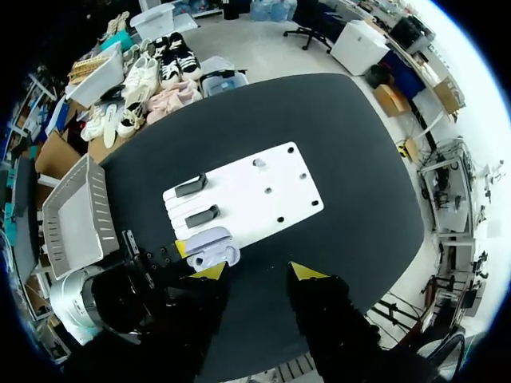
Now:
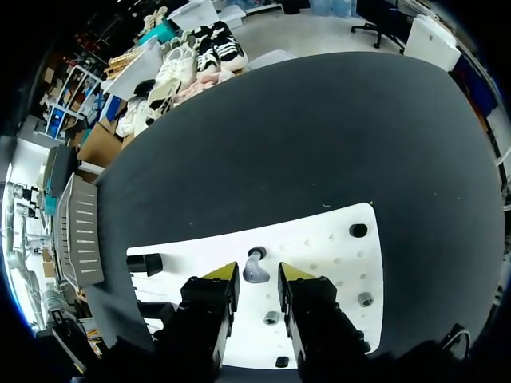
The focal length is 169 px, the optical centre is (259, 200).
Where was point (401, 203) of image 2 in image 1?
[307, 142]
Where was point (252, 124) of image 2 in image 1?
[239, 116]
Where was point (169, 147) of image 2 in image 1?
[191, 128]
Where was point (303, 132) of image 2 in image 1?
[262, 120]
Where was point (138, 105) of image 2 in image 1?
[106, 109]
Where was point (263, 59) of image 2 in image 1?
[205, 65]
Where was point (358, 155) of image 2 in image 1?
[285, 126]
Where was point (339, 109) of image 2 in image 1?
[276, 109]
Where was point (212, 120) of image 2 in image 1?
[217, 114]
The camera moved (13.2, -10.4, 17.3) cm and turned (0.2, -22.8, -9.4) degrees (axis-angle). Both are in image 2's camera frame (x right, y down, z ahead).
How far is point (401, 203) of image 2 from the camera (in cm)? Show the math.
In image 1: (307, 142)
Lens distortion: too large to triangulate
Depth by eye ≈ 11.2 cm
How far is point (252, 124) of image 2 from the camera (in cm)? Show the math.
In image 1: (239, 116)
Lens distortion: too large to triangulate
Depth by eye ≈ 16.1 cm
